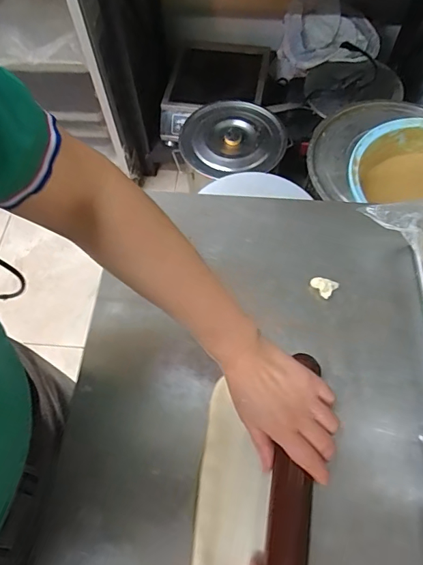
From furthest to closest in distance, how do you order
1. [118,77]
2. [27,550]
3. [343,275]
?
[118,77] > [343,275] > [27,550]

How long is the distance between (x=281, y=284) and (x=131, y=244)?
256mm

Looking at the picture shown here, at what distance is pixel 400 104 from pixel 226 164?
0.520 metres

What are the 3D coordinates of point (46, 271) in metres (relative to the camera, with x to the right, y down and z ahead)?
(-0.585, -0.044, 1.546)

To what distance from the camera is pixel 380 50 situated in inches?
58.84

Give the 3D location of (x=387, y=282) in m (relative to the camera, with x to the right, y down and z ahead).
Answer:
(0.227, -0.001, 0.552)

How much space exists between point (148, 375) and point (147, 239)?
210 millimetres

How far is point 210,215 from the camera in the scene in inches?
22.99

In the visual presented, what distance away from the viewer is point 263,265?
1.873 feet

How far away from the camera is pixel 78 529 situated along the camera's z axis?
17.35 inches

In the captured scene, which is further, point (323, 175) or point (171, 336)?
point (323, 175)

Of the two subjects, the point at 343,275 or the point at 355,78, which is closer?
the point at 343,275

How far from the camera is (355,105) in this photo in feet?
4.036

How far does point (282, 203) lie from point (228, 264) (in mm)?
130

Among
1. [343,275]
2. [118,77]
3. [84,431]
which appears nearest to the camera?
[84,431]

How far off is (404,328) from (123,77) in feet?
3.727

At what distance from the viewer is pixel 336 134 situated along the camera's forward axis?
1179 mm

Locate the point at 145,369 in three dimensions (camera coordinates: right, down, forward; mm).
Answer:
(-77, 100, 516)

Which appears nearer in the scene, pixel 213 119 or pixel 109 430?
pixel 109 430

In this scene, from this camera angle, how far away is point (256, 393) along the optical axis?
0.431 meters

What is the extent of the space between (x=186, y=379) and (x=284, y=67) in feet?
4.710

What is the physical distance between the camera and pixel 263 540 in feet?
1.429

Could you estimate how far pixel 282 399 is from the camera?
426 mm
